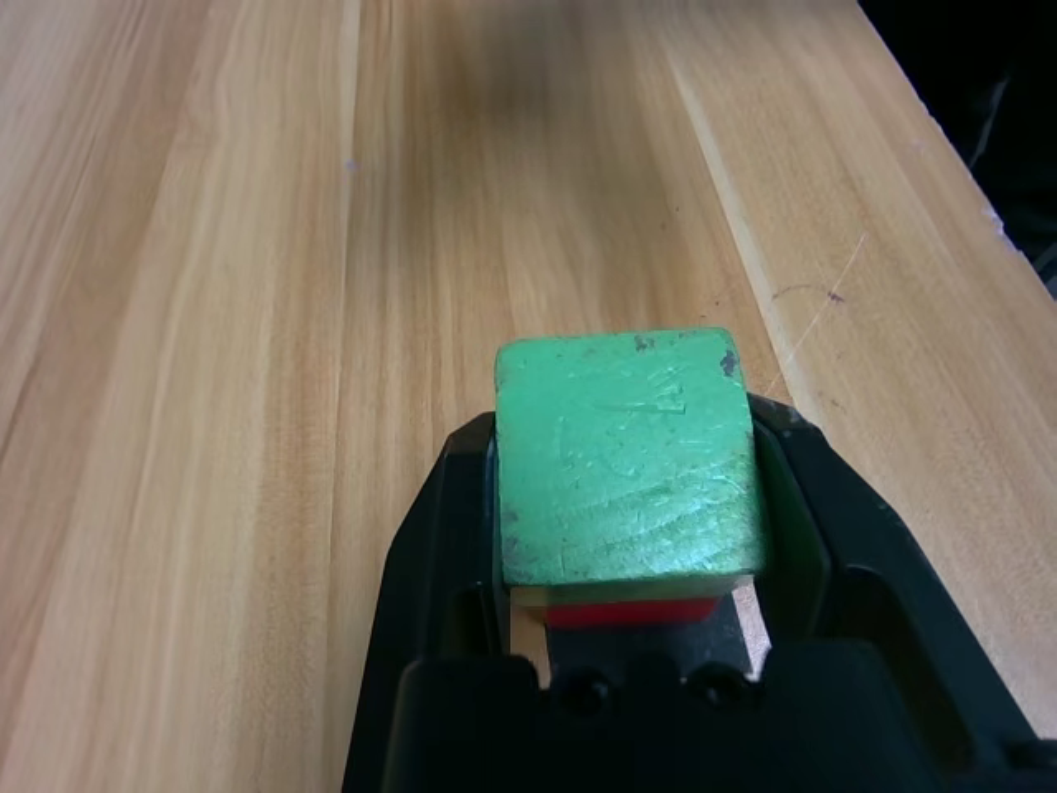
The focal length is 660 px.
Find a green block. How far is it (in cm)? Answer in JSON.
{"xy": [630, 488], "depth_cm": 10.9}
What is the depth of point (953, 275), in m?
0.212
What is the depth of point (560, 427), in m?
0.114
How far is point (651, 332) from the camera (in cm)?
12.0
